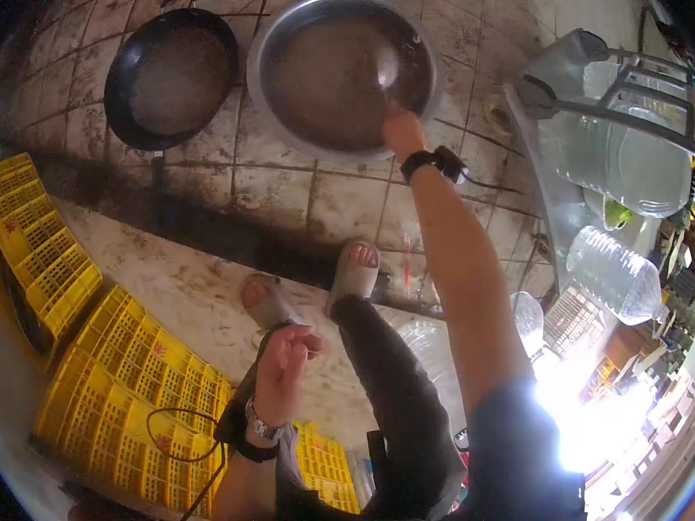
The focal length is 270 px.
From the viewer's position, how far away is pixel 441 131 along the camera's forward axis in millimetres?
670

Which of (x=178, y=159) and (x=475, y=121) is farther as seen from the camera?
(x=475, y=121)

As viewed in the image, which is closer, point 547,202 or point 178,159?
point 178,159

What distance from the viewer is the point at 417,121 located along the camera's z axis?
401 mm

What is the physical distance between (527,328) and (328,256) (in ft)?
1.884

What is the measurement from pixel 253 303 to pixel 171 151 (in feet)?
1.529

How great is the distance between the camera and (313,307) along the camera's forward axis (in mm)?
799

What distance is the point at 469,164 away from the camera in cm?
72.0

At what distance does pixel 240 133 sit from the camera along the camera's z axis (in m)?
0.551

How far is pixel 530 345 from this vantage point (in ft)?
1.755

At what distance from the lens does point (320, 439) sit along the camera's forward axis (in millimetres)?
1178

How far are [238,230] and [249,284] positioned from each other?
14.9 centimetres

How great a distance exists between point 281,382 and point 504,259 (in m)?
0.979

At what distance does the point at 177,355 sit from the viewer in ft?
2.259

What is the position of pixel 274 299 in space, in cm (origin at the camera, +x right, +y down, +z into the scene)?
(-20.3, 10.8, 71.2)

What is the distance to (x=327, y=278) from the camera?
76.1 centimetres

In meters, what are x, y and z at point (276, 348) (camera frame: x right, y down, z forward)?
(-0.088, 0.108, 0.309)

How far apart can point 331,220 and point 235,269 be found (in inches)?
11.70

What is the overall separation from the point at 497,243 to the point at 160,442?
1256mm

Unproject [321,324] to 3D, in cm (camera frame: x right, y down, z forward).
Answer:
(-8.6, 20.9, 84.7)
